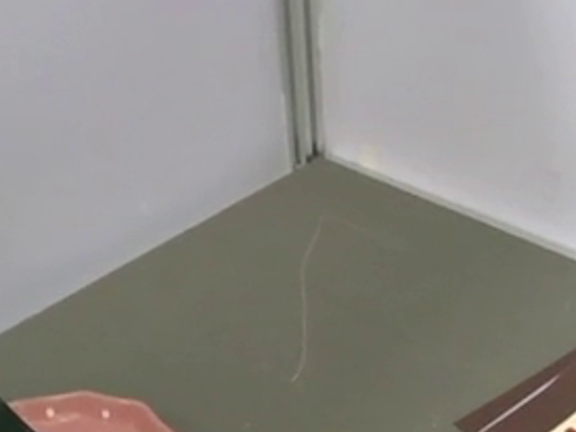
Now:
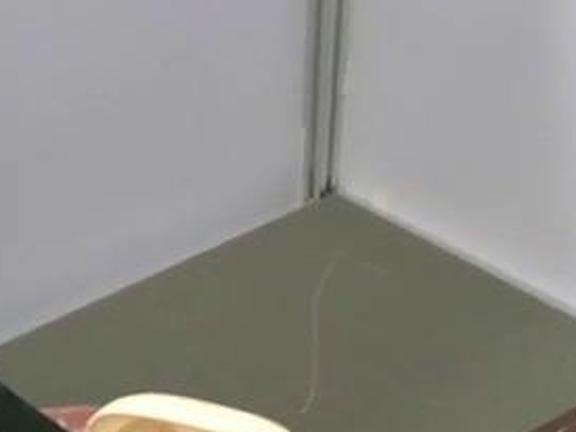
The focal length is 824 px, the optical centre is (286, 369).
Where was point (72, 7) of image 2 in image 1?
out of view
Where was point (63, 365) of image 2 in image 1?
[54, 354]
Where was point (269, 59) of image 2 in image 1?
[238, 26]
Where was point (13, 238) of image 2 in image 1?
out of view
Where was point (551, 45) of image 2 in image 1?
out of view
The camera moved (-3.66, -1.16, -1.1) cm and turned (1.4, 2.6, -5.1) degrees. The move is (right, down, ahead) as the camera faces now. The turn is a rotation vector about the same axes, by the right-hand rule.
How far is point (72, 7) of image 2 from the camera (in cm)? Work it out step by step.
Match in image 1: out of view, so can't triangulate
Depth by eye ≈ 65.4 cm
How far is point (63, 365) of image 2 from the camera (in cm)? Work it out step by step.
Match in image 1: (54, 354)
Lens distortion: small
With the camera's turn undone = (54, 354) rotated by (-1.4, -2.6, 5.1) degrees = (15, 352)
Parallax in x = 15 - 63 = -48 px
Pixels from centre = 15 - 286 = -271 px
Depth = (focal length · move right - pixels from centre · move ahead) / parallax = (824 · (-3.66) - (-271) · (-1.1)) / (-48) = (-3015.84 - 298.1) / (-48) = -3313.94 / (-48) = 69.0 cm
